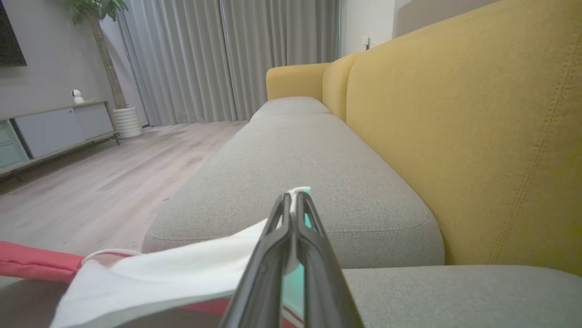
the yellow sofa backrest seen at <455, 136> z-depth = 0.38 metres.
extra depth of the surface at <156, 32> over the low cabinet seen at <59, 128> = 1.16 metres.
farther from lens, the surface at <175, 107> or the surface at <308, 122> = The surface at <175, 107>.
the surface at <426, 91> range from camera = 0.47 metres.
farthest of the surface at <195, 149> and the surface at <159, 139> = The surface at <159, 139>.
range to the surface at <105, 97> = 2.74 metres.
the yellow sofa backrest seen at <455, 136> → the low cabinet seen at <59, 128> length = 2.73 metres.
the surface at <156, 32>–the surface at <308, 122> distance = 3.28 metres.
